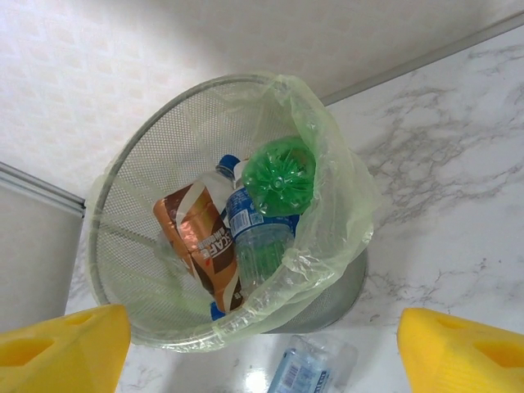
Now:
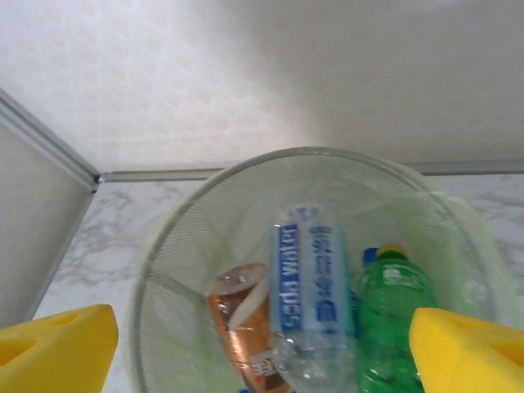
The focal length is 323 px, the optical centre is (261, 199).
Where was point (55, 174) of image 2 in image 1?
[44, 211]
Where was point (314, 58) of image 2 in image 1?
[205, 25]
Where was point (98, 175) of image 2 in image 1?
[83, 201]
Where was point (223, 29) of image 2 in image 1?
[121, 27]
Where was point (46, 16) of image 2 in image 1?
out of view
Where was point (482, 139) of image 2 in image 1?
[382, 47]
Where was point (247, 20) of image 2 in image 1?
[135, 12]
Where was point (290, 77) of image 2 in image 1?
[194, 49]
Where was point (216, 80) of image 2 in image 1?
[137, 75]
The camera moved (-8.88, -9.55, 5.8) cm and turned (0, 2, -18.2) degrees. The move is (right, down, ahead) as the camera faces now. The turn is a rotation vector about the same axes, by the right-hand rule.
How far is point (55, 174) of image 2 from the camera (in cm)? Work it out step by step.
Match in image 1: (44, 211)
Lens distortion: small
Corrected for the turn = (44, 211) rotated by (0, -2, 18.2) degrees = (35, 139)
Shift in y = 139 - 174 = -35 px
Pixels from centre = 139 - 199 = -60 px
Depth = (focal length × move down - pixels from centre × move ahead) / shift = (323 × (-9.55) - (-60) × 5.8) / (-35) = (-3084.65 - (-348)) / (-35) = -2736.65 / (-35) = 78.2 cm
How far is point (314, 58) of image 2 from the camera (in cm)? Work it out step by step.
Match in image 1: (205, 25)
Lens distortion: small
Corrected for the turn = (205, 25) rotated by (0, -2, 18.2) degrees = (251, 14)
Shift in x = 251 - 314 = -63 px
Pixels from centre = 251 - 261 = -10 px
Depth = (focal length × move right - pixels from centre × move ahead) / shift = (323 × (-8.88) - (-10) × 5.8) / (-63) = (-2868.24 - (-58)) / (-63) = -2810.24 / (-63) = 44.6 cm
